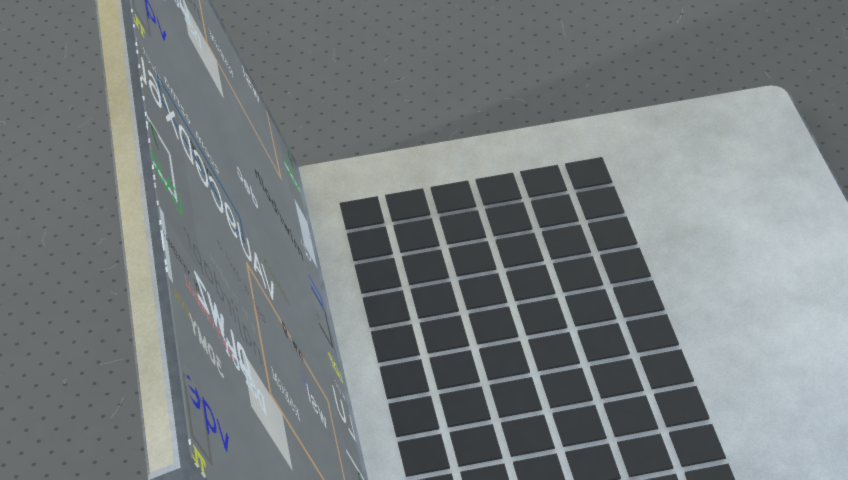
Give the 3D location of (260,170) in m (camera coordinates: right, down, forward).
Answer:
(-0.060, -0.025, 0.688)

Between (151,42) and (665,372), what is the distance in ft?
0.766

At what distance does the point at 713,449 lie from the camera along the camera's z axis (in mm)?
663

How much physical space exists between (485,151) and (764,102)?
0.122m

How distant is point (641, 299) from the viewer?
720mm

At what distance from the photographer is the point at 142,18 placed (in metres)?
0.579

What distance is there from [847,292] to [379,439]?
0.189 meters

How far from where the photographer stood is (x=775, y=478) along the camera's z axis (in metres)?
0.653

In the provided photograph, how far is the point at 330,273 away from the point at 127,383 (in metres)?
0.090

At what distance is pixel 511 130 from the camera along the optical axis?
2.627 ft

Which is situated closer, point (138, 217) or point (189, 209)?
point (138, 217)

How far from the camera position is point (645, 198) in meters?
0.764

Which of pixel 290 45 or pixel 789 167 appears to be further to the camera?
pixel 290 45

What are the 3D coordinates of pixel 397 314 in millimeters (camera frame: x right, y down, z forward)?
(-10, 29, 722)

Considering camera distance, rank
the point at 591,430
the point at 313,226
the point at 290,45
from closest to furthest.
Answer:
the point at 591,430
the point at 313,226
the point at 290,45

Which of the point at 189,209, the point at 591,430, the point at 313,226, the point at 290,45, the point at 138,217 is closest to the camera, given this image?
the point at 138,217

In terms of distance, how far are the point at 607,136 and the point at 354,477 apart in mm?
224

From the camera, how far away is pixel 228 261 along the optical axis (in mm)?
566

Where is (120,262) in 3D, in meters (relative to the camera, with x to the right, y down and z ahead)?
(-0.125, 0.009, 0.773)

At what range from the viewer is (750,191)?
30.03 inches

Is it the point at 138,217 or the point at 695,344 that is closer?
the point at 138,217

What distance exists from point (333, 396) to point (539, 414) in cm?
7.8

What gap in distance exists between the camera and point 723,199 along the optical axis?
0.760 metres
